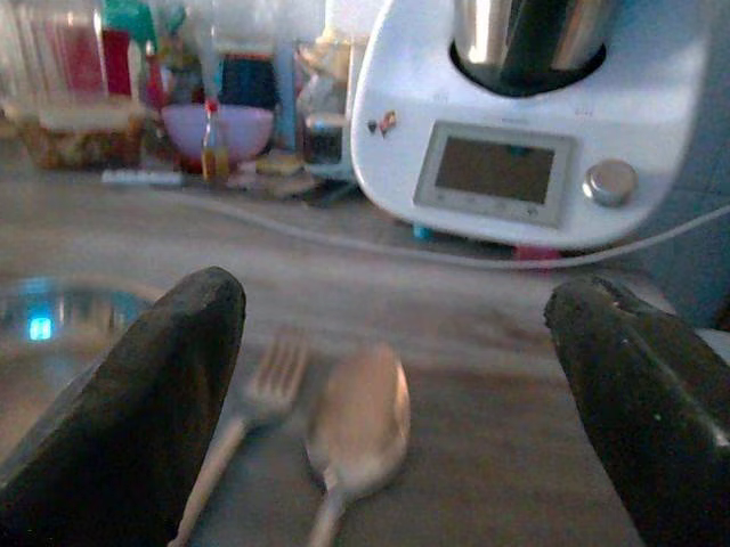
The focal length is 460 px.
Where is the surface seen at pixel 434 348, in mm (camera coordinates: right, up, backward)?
(39, -46, -261)

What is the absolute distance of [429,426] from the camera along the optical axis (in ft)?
0.671

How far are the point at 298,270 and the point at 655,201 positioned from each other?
273 millimetres

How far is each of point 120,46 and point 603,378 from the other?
73.9 centimetres

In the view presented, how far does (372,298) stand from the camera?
1.025 ft

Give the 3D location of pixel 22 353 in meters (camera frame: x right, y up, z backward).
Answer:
(-0.164, -0.042, -0.220)

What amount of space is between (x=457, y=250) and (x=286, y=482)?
26.6cm

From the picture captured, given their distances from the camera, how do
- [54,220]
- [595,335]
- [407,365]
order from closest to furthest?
[595,335]
[407,365]
[54,220]

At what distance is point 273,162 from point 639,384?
569mm

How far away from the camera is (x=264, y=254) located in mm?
369

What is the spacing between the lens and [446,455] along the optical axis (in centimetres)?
19.0

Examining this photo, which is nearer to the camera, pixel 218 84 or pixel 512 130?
pixel 512 130

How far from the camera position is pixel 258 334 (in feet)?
0.857

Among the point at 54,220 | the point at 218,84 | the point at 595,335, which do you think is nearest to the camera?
the point at 595,335

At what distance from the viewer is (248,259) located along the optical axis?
14.19 inches

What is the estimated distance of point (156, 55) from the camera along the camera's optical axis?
660 mm

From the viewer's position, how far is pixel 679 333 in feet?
0.238

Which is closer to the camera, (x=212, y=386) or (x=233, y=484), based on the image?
(x=212, y=386)

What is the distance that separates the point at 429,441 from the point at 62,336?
186 mm

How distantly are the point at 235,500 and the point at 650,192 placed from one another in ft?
1.143

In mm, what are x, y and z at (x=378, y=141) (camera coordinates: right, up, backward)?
(13, 113, -421)

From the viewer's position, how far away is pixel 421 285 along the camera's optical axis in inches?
13.16

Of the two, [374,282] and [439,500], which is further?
[374,282]
